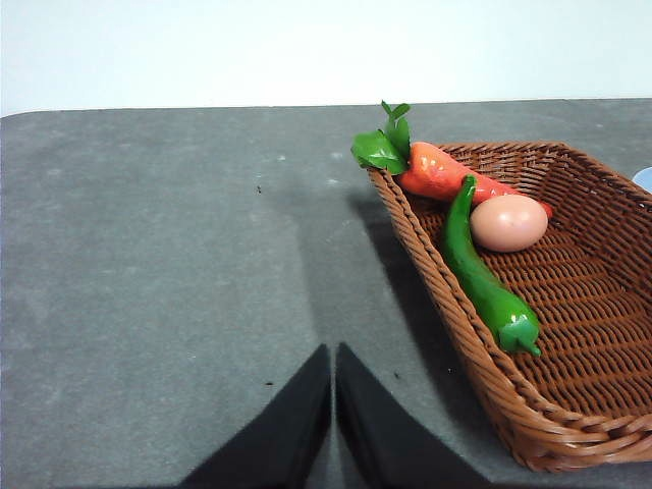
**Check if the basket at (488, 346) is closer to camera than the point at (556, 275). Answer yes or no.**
yes

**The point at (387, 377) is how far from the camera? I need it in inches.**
10.9 in

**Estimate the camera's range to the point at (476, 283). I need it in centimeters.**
28.1 cm

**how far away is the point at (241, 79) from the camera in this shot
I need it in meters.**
0.707 m

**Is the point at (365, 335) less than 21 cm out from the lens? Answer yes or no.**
no

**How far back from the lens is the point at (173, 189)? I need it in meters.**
0.481 m

